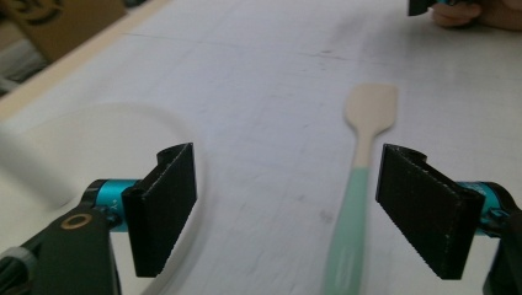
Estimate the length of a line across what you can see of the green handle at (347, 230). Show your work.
Physical span ≈ 1.7 cm
Endpoints: (335, 229), (364, 233)
Span in pixels = √((364 − 335)² + (233 − 229)²) = 29 px
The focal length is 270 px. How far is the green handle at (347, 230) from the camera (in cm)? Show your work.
Depth = focal length × physical span ÷ span in pixels = 270 × 1.7 ÷ 29 = 15.8 cm
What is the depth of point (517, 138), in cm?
19.7
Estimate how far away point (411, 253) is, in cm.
15.1
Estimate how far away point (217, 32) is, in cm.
36.1
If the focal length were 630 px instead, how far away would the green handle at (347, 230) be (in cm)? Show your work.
Depth = focal length × physical span ÷ span in pixels = 630 × 1.7 ÷ 29 = 36.9 cm
